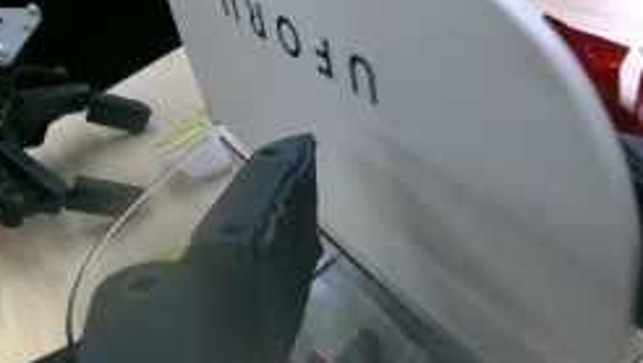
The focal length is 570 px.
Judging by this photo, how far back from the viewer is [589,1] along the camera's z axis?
1.299 feet

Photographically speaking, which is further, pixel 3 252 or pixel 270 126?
pixel 3 252

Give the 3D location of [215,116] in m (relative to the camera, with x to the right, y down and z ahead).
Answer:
(-0.036, -0.023, 0.203)

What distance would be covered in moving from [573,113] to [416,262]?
0.066 metres

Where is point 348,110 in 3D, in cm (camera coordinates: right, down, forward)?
(0.6, -1.4, 11.5)

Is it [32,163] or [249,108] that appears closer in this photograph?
[249,108]

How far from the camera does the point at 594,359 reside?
80 mm

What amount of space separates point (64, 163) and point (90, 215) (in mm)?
79

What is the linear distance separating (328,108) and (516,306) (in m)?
0.057

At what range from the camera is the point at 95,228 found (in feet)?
1.276

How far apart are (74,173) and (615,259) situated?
0.435 m

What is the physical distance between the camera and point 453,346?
0.132 metres

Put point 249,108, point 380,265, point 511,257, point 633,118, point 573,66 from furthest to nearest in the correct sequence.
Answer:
point 249,108 > point 380,265 > point 633,118 > point 511,257 > point 573,66

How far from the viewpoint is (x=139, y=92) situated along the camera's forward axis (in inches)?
19.63

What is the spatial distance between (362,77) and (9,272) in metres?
0.350

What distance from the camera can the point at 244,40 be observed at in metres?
0.145

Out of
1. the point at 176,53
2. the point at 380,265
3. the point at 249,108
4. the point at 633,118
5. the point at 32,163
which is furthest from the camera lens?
the point at 176,53

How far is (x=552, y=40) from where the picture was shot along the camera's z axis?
6.6 centimetres

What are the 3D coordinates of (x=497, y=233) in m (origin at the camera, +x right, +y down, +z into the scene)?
(0.030, 0.009, 0.095)

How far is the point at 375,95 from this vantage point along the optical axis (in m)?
0.106

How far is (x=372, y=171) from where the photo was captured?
0.401ft

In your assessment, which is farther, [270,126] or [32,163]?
[32,163]

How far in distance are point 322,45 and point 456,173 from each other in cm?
3.8
